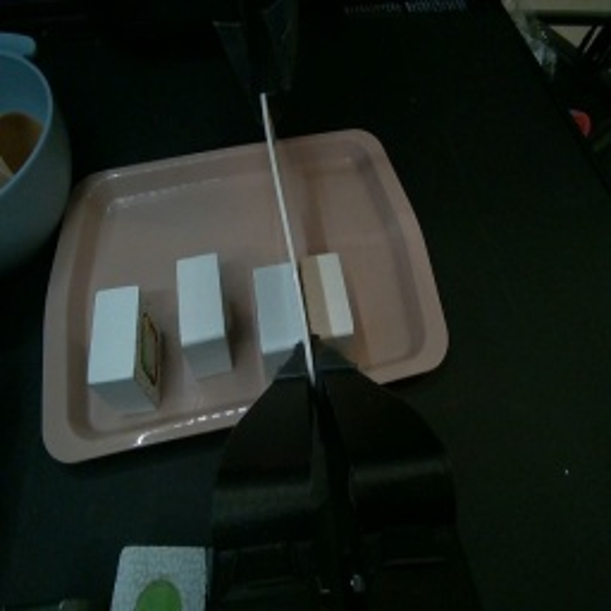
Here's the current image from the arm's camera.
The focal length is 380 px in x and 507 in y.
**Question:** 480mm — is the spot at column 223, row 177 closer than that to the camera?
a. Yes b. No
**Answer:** a.

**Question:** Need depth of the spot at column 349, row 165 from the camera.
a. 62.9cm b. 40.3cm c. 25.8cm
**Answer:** c.

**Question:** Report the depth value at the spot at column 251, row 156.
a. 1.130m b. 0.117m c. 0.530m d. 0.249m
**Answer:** d.

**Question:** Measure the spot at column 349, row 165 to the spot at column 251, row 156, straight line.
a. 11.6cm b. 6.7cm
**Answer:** b.

